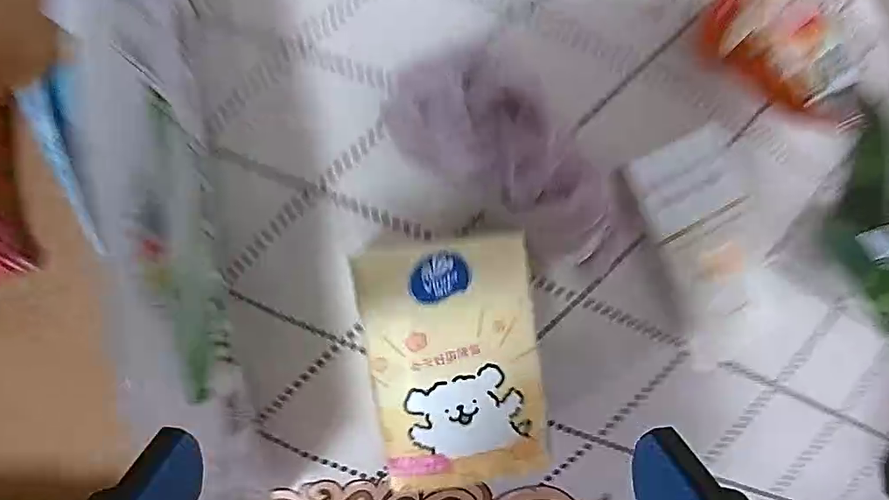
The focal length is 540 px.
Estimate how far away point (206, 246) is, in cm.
21.0
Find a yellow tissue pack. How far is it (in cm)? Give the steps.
Pixel: (446, 313)
Endpoints: (370, 373), (536, 348)
Span in the image = √((536 - 370)² + (373 - 348)²) = 168 px
Actual span ≈ 5.9 cm
Depth = focal length · actual span / span in the image = 540 · 5.9 / 168 = 19.0 cm
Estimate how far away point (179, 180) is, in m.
0.188
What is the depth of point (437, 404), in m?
0.187
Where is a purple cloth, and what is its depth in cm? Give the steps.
Pixel: (476, 123)
Endpoints: (407, 69), (612, 228)
Span in the image = √((612 - 407)² + (228 - 69)²) = 259 px
Actual span ≈ 11.0 cm
Depth = focal length · actual span / span in the image = 540 · 11.0 / 259 = 22.9 cm
